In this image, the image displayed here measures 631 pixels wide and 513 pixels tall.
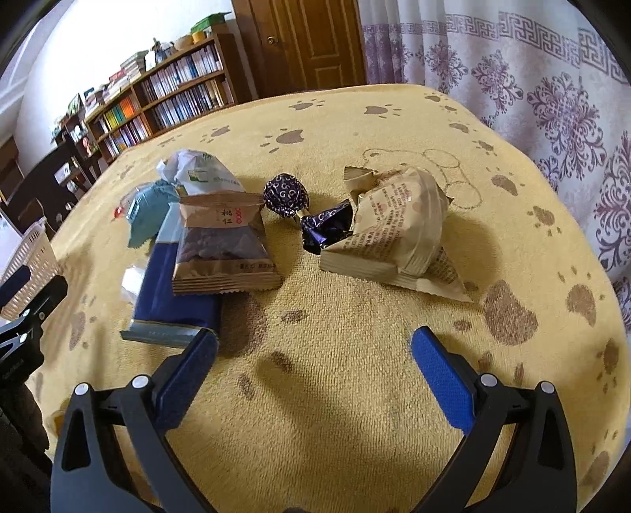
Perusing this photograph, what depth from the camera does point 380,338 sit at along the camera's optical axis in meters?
0.117

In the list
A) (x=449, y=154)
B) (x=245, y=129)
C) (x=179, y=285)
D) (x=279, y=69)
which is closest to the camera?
(x=179, y=285)

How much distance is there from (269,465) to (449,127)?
0.377m

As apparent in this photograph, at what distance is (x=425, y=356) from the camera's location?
0.304 ft

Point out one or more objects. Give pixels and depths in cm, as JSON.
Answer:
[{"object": "yellow cloth", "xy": [355, 355], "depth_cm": 11.4}, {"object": "blue bar", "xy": [174, 300], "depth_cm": 12.1}]

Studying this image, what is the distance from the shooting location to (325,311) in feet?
0.435

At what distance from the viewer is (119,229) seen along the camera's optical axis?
0.777 feet

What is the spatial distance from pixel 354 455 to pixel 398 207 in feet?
0.397

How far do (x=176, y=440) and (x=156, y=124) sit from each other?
6.947 ft

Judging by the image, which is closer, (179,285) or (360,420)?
(360,420)

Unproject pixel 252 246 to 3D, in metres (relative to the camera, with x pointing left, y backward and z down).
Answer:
(0.038, -0.145, -0.009)

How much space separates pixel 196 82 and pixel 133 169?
4.371 ft

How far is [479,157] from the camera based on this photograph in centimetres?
20.0

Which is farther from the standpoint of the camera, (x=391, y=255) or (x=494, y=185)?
(x=494, y=185)

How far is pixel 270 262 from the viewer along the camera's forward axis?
14.7 cm

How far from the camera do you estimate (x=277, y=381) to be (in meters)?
0.112

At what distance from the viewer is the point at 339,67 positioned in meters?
1.193

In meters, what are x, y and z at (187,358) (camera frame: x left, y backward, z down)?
(0.050, -0.081, 0.039)
